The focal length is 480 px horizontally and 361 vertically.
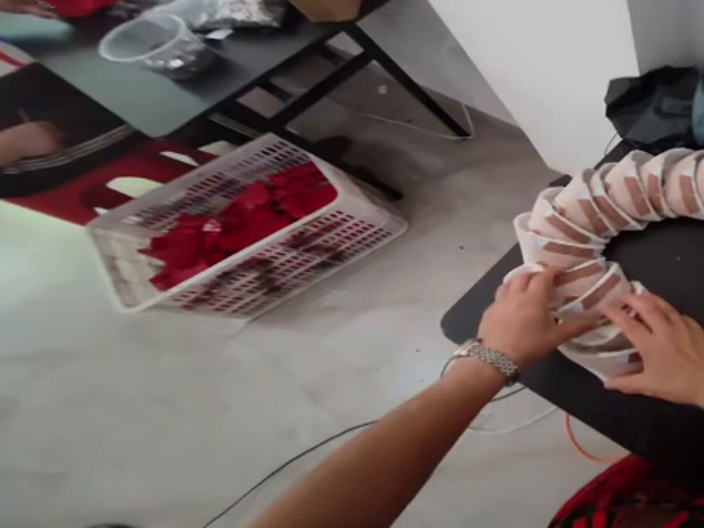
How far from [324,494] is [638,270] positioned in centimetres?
40.5

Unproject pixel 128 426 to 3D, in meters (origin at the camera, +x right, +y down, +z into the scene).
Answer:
(-0.537, 0.595, 2.052)

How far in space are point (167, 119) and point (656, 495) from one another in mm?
1127

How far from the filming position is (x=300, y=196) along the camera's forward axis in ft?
5.564

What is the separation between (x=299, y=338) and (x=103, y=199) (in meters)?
0.942

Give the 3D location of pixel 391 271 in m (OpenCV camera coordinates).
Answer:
(0.102, 0.035, 1.649)

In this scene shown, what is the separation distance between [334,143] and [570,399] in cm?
160.9

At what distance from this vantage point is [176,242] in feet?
6.199

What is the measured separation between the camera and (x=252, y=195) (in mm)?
1901

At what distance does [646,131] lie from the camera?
53.1cm

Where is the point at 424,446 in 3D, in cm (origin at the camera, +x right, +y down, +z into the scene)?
(5.3, 18.2, 42.3)

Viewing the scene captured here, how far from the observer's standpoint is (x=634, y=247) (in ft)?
1.860

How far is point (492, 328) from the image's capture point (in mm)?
499

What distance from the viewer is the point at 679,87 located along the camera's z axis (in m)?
0.496

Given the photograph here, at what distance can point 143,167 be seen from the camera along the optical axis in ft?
6.512

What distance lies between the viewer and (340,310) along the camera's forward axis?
1.694 meters
